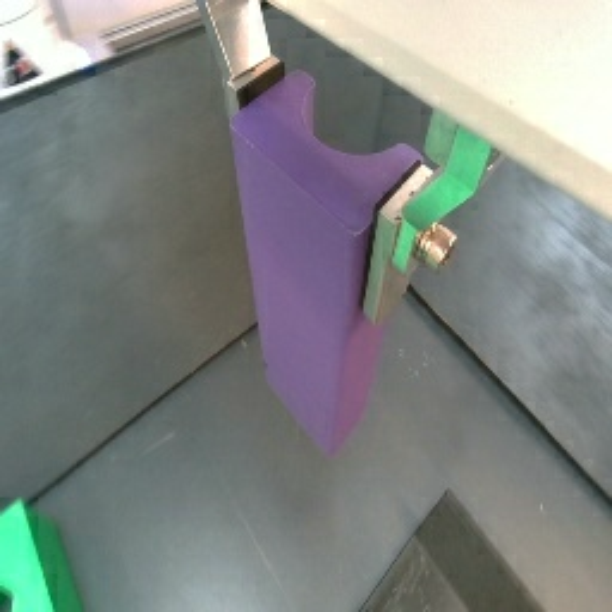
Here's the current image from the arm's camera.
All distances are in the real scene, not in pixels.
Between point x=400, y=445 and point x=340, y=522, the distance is 3.0 in.
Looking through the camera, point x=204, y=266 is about 13.9 in away.
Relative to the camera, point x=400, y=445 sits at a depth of 13.4 in.
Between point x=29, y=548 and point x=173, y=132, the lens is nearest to point x=29, y=548.
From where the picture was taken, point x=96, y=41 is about 25.5 in away.
